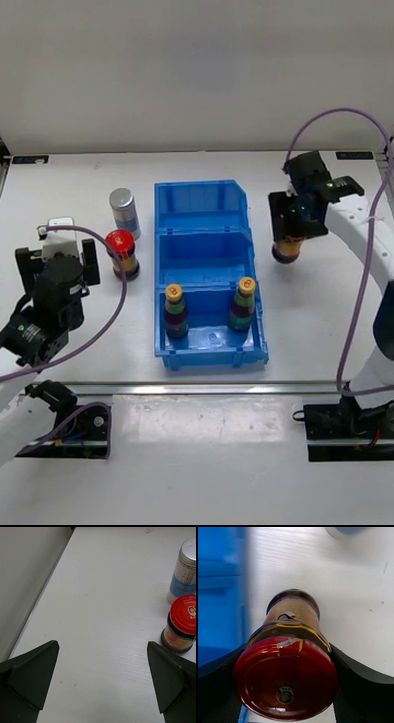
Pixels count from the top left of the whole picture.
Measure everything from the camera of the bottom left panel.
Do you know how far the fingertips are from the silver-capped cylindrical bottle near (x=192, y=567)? Estimated at 22.8 centimetres.
